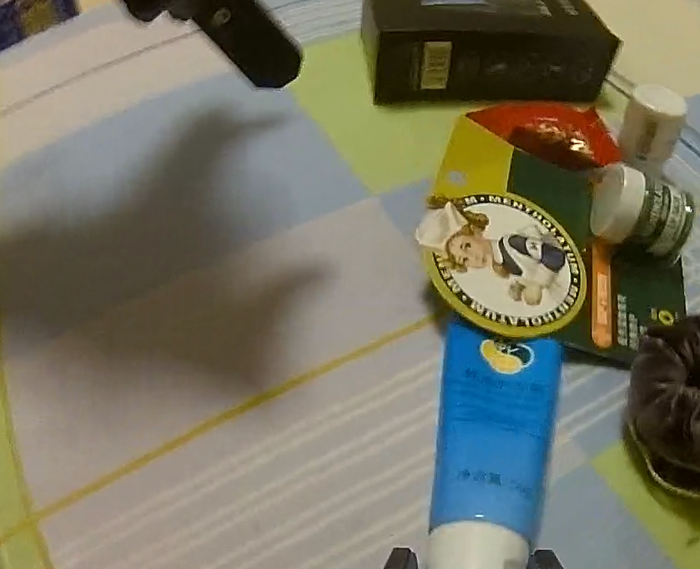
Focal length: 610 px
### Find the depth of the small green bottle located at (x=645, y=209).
8.6 in

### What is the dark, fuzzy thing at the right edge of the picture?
A dark scrunchie, by the look of it

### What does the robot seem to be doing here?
It seems to be reaching toward or handling small items laid out on a patterned cloth.

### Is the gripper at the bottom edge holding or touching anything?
Its dark tips are on either side of the white cap of a blue tube, but it's unclear whether they are touching it.

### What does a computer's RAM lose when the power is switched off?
The data stored in it

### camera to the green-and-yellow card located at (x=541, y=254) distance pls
8.5 in

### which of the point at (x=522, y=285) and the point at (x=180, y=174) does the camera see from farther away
The point at (x=180, y=174)

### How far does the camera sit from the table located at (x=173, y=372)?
8.4 in

